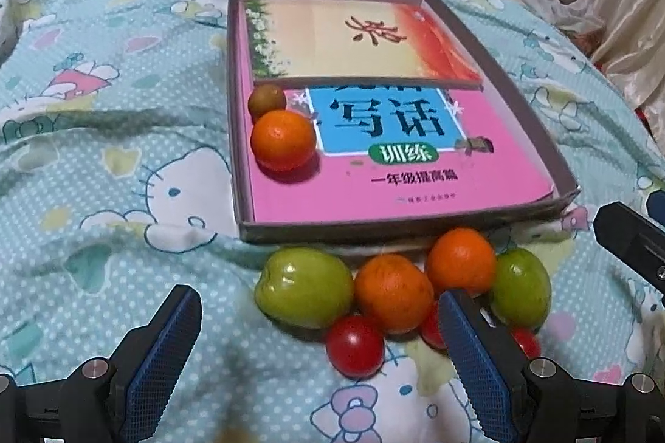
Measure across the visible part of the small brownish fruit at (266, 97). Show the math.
True size ≈ 2.5 cm
Edges: (247, 106), (283, 91)
Size in pixels = √((283 − 247)² + (106 − 91)²) = 39 px
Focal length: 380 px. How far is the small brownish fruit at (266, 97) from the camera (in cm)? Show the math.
Distance = focal length × true size / size in pixels = 380 × 2.5 / 39 = 24.4 cm
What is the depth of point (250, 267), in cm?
18.1
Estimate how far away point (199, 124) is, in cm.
22.8
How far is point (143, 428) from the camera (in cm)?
6.5
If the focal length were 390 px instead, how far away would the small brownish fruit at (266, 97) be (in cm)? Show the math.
Distance = focal length × true size / size in pixels = 390 × 2.5 / 39 = 25.0 cm
